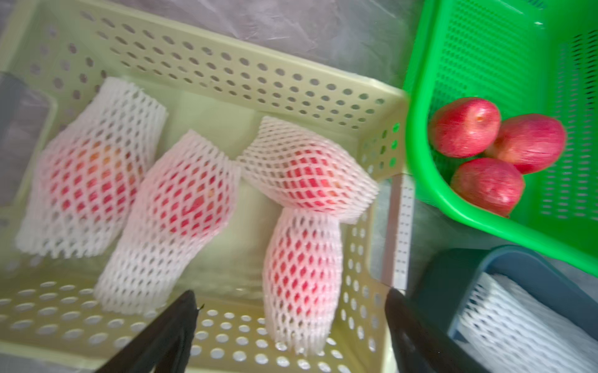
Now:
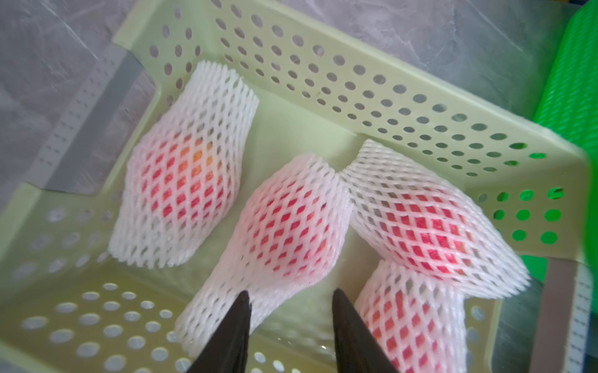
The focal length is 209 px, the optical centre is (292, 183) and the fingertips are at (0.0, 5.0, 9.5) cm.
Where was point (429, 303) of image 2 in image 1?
[306, 230]
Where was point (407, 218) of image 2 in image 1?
[290, 172]
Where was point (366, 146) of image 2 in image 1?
[263, 123]
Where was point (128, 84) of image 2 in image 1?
[16, 101]
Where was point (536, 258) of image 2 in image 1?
[389, 179]
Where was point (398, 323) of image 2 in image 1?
[286, 250]
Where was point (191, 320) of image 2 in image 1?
[110, 286]
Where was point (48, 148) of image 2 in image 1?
out of view
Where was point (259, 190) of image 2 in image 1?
[151, 173]
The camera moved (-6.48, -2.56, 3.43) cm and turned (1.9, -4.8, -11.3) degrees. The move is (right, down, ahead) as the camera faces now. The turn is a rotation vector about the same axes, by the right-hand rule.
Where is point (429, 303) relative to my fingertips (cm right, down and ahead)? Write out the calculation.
In image 1: (306, 230)
Lens distortion: small
With the camera's turn undone = (306, 230) rotated by (-1.9, 4.8, 11.3) degrees = (313, 241)
Parallax in x = 313 - 429 = -116 px
Pixels from centre = 313 - 292 = 21 px
Depth = (focal length × move right - pixels from centre × move ahead) / parallax = (209 × (-6.48) - 21 × 3.43) / (-116) = (-1354.32 - 72.03) / (-116) = -1426.35 / (-116) = 12.3 cm
Right of the camera ≈ 8.1 cm
Down from the camera ≈ 6.7 cm
Offset = (right, down, depth) - fingertips = (8.1, 6.7, 12.3) - (0.0, 5.0, 9.5) = (8.1, 1.7, 2.8) cm
Would the fingertips close on that exact spot? no
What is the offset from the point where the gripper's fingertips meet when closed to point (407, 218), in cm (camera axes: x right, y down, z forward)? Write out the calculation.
In image 1: (290, 172)
Lens distortion: small
With the camera's turn undone = (290, 172) rotated by (-1.9, 4.8, 11.3) degrees = (309, 180)
Parallax in x = 309 - 407 = -98 px
Pixels from centre = 309 - 292 = 17 px
Depth = (focal length × move right - pixels from centre × move ahead) / parallax = (209 × (-6.48) - 17 × 3.43) / (-98) = (-1354.32 - 58.31) / (-98) = -1412.63 / (-98) = 14.4 cm
Right of the camera = (x - centre x) × depth / focal length = (407 - 292) × 14.4 / 209 = 7.9 cm
Down from the camera = (y - centre y) × depth / focal length = (218 - 183) × 14.4 / 209 = 2.4 cm
Offset = (right, down, depth) - fingertips = (7.9, 2.4, 14.4) - (0.0, 5.0, 9.5) = (7.9, -2.6, 4.9) cm
Would the fingertips close on that exact spot? no
